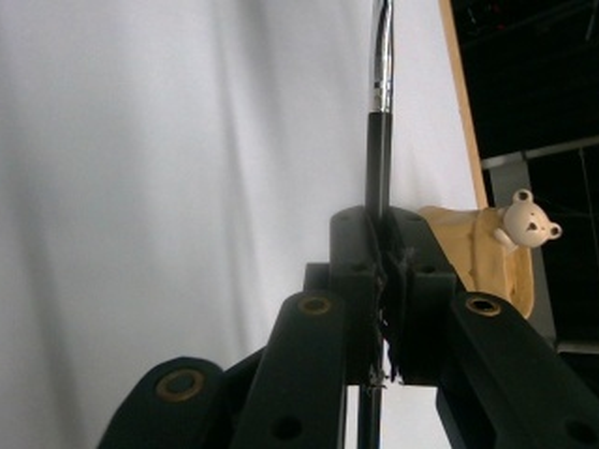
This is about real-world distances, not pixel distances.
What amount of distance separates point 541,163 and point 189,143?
1697mm

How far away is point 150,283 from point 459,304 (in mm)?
126

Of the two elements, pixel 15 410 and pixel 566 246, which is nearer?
pixel 15 410

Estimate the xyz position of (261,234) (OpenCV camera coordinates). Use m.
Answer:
(-0.018, 0.005, 0.204)

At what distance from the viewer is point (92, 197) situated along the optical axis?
15.1 centimetres

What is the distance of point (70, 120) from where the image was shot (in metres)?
0.149

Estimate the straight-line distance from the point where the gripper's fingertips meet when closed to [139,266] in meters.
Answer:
0.093

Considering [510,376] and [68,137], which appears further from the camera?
[68,137]

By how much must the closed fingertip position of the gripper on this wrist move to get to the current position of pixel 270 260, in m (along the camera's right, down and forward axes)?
(-0.033, 0.010, 0.096)

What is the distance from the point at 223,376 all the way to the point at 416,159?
305mm

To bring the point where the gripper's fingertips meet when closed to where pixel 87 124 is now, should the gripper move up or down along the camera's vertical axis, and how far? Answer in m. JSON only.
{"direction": "up", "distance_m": 0.045}

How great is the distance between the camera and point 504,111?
1.946 metres

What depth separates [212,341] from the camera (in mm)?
178

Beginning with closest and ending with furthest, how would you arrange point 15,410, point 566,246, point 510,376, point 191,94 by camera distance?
point 510,376
point 15,410
point 191,94
point 566,246

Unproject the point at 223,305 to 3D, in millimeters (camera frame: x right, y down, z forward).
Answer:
(-33, 36, 184)

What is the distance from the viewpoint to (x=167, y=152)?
17.4cm

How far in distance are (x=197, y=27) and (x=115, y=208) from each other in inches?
3.74

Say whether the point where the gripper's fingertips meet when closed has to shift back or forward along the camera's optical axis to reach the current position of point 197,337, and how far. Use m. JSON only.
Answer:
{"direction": "forward", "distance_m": 0.062}

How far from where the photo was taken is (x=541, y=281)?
1.542 m

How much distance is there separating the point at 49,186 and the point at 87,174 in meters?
0.013

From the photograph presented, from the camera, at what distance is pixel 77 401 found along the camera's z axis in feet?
0.459

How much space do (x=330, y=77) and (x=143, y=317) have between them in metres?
0.184

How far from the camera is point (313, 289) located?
0.086m

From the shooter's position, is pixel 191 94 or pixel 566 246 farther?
pixel 566 246

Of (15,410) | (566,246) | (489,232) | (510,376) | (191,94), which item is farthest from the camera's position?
(566,246)

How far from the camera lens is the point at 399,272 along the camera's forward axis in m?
0.082

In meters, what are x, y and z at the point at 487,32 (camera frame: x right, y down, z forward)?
(0.714, -0.727, 1.478)
